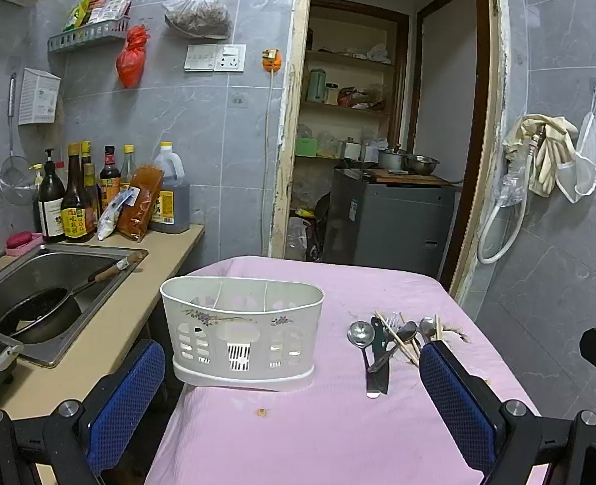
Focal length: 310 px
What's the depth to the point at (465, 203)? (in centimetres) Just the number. 104.8
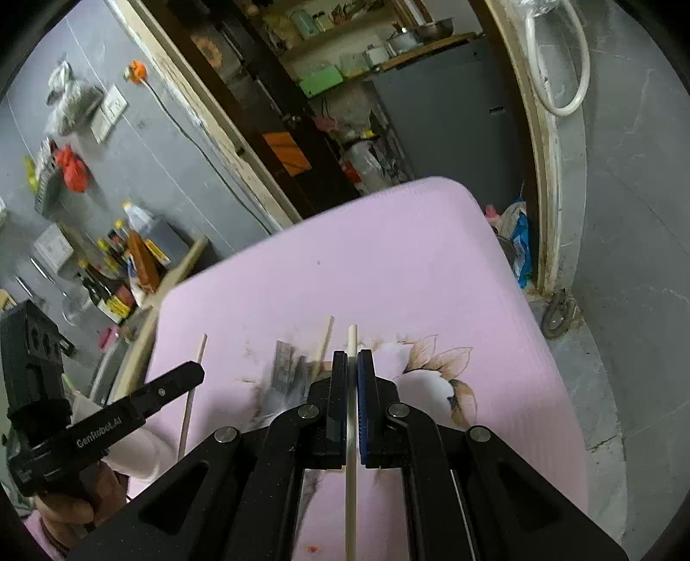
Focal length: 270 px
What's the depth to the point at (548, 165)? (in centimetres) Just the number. 46.7
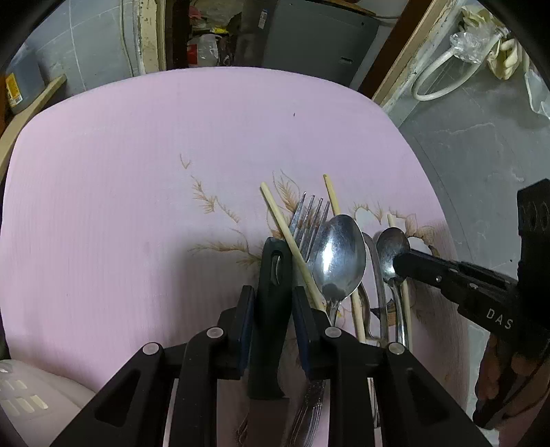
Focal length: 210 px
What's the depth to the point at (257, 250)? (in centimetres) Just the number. 13.6
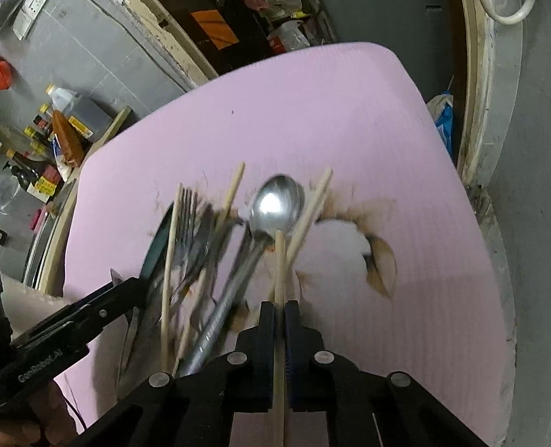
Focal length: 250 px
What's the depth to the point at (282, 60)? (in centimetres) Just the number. 23.5
